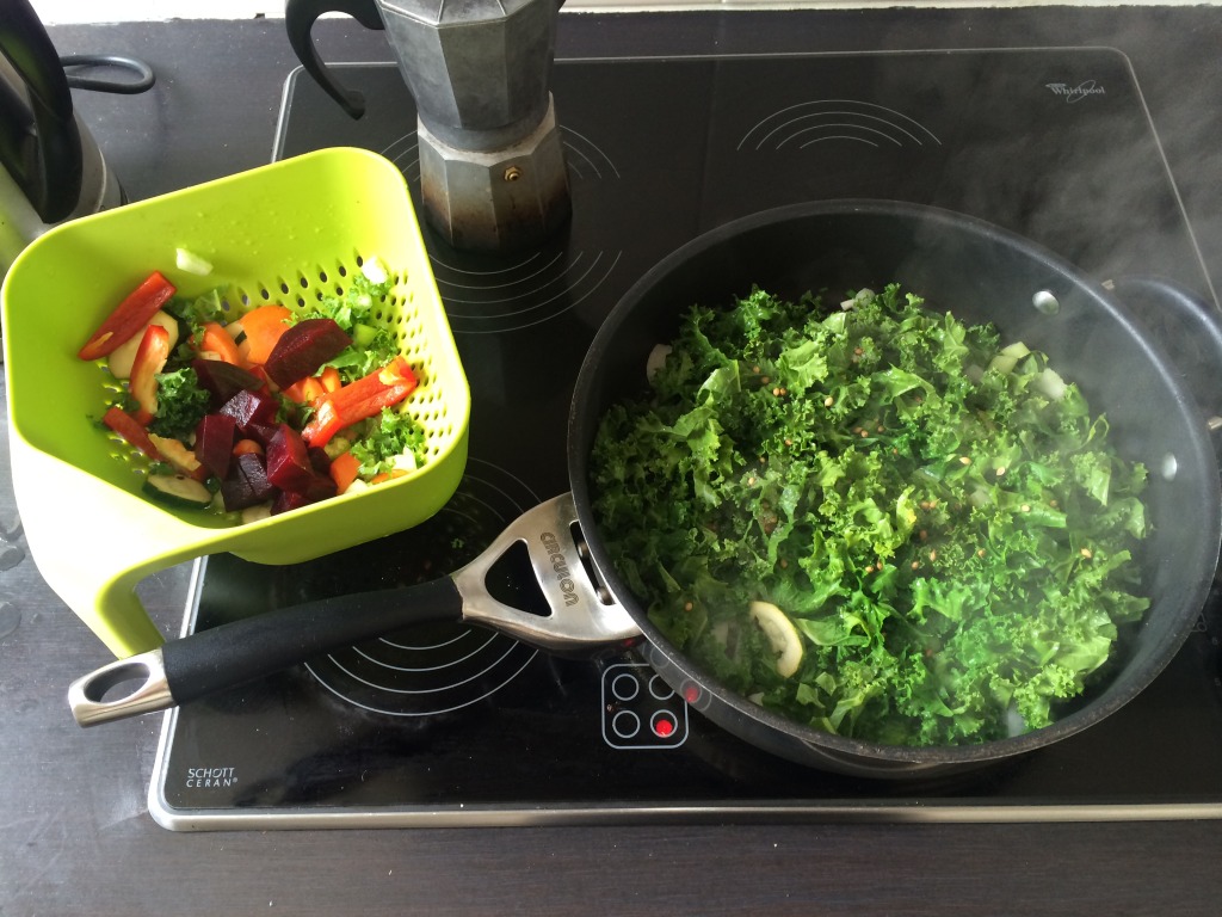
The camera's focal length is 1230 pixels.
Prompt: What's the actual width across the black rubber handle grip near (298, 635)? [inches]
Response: 0.9 inches

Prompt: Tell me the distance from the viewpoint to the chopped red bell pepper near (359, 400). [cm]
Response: 59.4 centimeters

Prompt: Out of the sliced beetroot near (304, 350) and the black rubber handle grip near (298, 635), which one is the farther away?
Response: the sliced beetroot

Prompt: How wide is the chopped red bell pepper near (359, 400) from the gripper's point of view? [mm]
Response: 18 millimeters

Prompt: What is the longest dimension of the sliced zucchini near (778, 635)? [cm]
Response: 3.5 centimeters

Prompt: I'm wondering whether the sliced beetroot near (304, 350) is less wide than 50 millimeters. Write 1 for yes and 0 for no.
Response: 1

